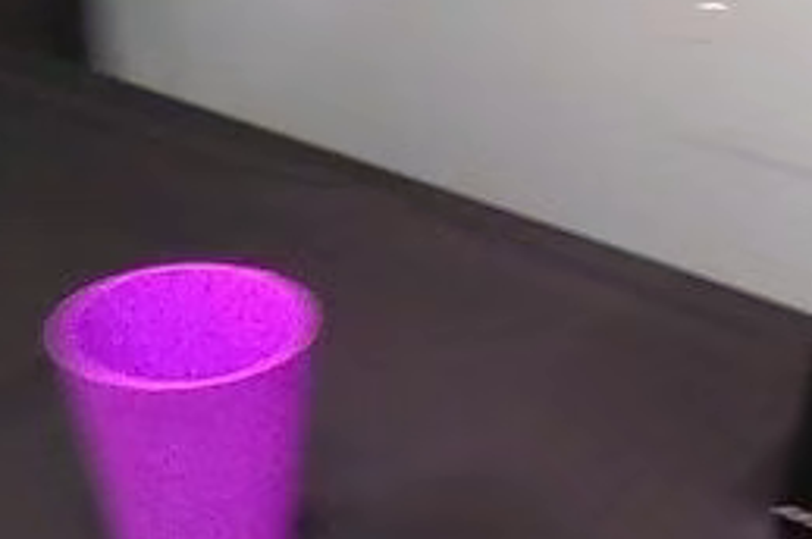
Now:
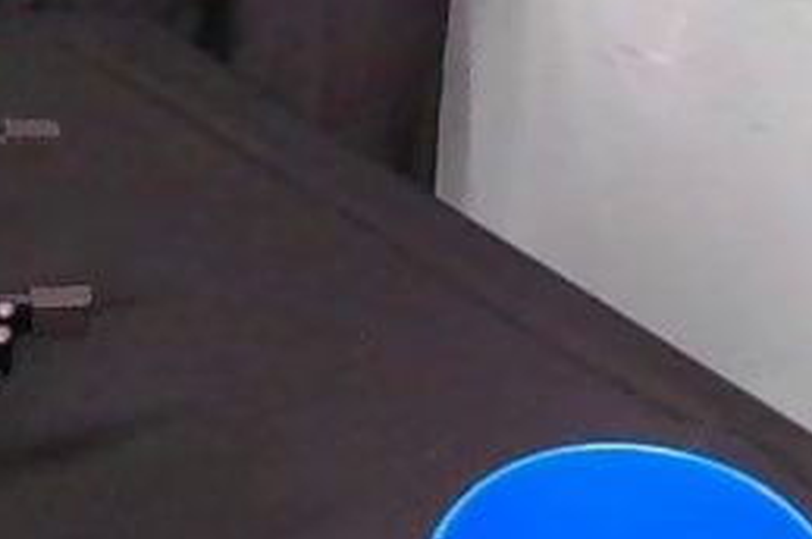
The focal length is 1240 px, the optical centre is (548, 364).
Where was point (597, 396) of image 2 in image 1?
[240, 182]
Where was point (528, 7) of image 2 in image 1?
out of view
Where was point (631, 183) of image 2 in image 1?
[293, 77]
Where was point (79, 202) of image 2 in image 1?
out of view
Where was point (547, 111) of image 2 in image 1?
[204, 25]
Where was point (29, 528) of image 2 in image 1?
out of view
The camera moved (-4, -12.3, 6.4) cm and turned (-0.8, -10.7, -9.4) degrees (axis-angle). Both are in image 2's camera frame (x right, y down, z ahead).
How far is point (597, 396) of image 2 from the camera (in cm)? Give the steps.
Match in image 1: (240, 182)
Lens distortion: small
Corrected for the turn = (240, 182) rotated by (0.8, 10.7, 9.4) degrees = (510, 141)
Parallax in y = 141 - 396 = -255 px
Pixels from centre = 141 - 364 = -223 px
Depth = (focal length · move down - pixels from centre · move ahead) / parallax = (1240 · (-12.3) - (-223) · 6.4) / (-255) = (-15252 - (-1427.2)) / (-255) = -13824.8 / (-255) = 54.2 cm
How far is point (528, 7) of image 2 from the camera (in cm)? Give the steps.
Match in image 1: out of view, so can't triangulate
Depth ≈ 98.1 cm
